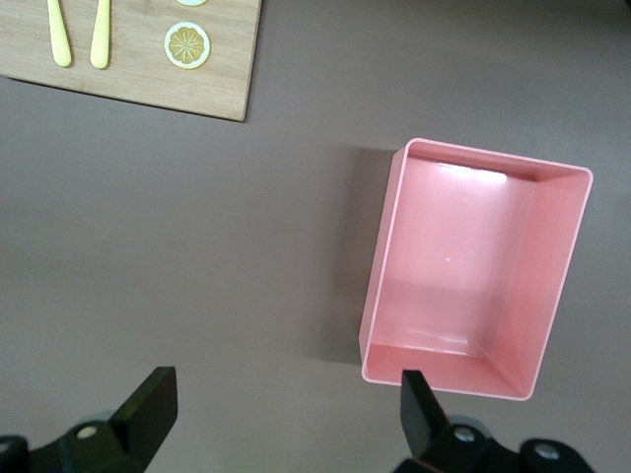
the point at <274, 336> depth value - 60 cm.
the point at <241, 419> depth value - 62 cm.
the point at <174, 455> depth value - 63 cm.
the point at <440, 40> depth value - 53 cm.
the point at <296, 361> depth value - 61 cm.
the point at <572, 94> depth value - 55 cm.
